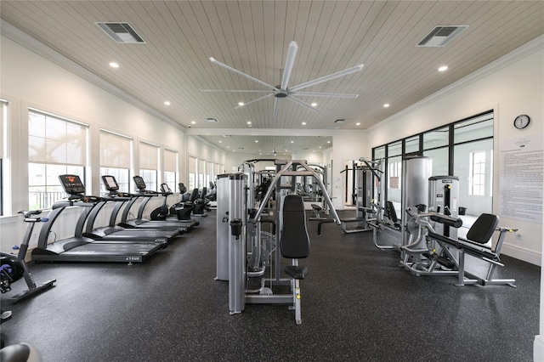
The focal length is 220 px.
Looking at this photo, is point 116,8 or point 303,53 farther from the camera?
point 303,53

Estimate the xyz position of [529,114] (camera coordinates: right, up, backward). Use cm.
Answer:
(411, 106, -355)

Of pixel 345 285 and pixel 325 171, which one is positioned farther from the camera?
pixel 325 171

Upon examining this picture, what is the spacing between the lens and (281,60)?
3891 millimetres

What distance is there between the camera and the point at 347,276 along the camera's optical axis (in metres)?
3.19

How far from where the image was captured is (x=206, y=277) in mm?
3123

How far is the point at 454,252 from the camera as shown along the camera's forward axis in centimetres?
389

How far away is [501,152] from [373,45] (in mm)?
2971

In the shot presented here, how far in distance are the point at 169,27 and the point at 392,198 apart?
8.21 m

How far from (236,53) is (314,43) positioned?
1.27 metres

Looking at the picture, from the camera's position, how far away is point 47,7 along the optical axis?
2805 mm

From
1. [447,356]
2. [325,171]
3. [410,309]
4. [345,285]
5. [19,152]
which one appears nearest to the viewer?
[447,356]

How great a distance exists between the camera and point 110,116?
5.37 m

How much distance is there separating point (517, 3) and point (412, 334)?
389cm

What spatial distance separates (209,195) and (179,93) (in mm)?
4927

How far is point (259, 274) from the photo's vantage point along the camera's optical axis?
10.3 ft

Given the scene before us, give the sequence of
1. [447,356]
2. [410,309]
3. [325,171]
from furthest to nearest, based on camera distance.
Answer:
[325,171] > [410,309] > [447,356]

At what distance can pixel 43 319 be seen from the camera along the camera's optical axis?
216 centimetres

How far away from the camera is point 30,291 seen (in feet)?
8.31

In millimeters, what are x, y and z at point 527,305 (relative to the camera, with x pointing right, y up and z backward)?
(2801, -1365, -2445)

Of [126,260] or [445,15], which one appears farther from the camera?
[126,260]

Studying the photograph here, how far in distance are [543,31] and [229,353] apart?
5652mm

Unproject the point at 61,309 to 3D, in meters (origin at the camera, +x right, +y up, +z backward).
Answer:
(-2.20, -1.35, -2.33)
